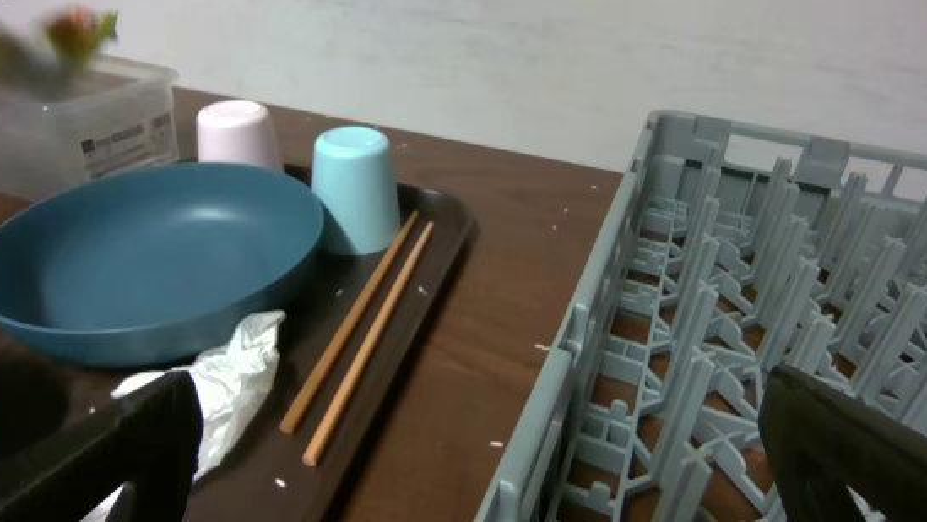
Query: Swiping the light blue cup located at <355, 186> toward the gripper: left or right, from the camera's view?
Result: Right
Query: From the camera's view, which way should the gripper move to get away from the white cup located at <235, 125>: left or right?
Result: Right
